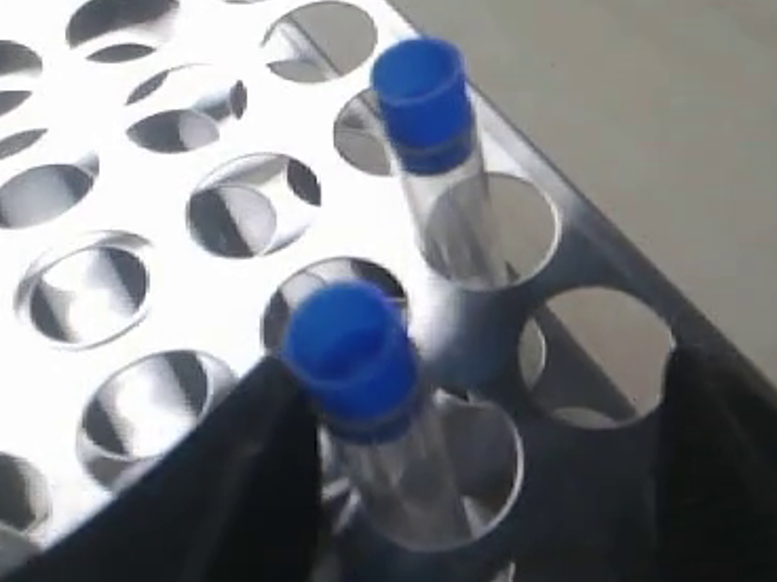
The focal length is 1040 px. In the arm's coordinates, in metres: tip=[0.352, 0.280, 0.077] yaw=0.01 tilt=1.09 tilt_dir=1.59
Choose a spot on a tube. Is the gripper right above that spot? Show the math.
Tube: at (353, 357)
Where the gripper would land: (491, 474)
Gap right in the picture ≈ -0.014 m
Gap up in the picture ≈ -0.003 m
Picture right, in the arm's axes = (cos(yaw), sin(yaw)) = (cos(0.01), sin(0.01)) = (1.000, 0.010)
Picture up, in the arm's axes = (-sin(yaw), cos(yaw)) = (-0.010, 1.000)
Move = gap right × picture right + gap up × picture up = -0.014 × (1.000, 0.010) + (-0.003) × (-0.010, 1.000) = (-0.014, -0.003) m
New position = tip + move = (0.352, 0.280) + (-0.014, -0.003) = (0.338, 0.277) m
Length of the move = √((-0.014)² + (-0.003)²) = 0.014 m
Lined up (within 0.02 m)? 0.014 < 0.02, so yes
